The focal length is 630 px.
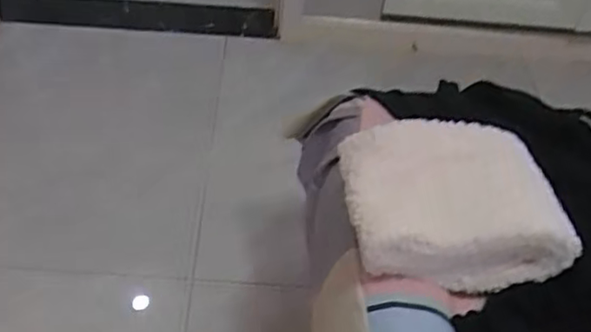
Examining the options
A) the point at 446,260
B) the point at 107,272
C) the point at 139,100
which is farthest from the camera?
the point at 139,100

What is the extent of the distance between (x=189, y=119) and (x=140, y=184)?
0.711 feet

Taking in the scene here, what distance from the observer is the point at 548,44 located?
1.688 metres

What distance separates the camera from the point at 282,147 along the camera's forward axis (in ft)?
4.248

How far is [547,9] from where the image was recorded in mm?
1643

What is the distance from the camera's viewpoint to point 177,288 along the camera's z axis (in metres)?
1.144

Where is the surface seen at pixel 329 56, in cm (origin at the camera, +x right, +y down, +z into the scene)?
(9.1, -29.3, 170.2)

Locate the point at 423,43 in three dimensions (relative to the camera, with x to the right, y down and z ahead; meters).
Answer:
(0.333, -0.319, 1.686)

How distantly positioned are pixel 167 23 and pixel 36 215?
2.231 feet

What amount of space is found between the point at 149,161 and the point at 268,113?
31.5 cm

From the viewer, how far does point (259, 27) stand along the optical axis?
165.8cm

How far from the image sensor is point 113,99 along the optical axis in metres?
1.472

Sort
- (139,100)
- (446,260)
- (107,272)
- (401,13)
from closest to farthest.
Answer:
(446,260) → (107,272) → (139,100) → (401,13)

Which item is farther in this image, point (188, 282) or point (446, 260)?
point (188, 282)

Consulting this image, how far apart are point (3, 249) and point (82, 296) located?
0.181 metres

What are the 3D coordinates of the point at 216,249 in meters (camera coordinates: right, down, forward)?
(-0.147, 0.155, 1.172)

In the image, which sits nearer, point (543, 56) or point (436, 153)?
point (436, 153)

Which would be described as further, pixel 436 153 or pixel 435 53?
pixel 435 53

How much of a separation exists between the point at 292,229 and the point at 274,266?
0.077 meters

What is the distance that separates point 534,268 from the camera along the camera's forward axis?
26.83 inches

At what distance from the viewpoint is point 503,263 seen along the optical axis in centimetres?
68.5

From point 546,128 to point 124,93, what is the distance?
0.952 m

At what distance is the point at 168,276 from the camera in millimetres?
1145
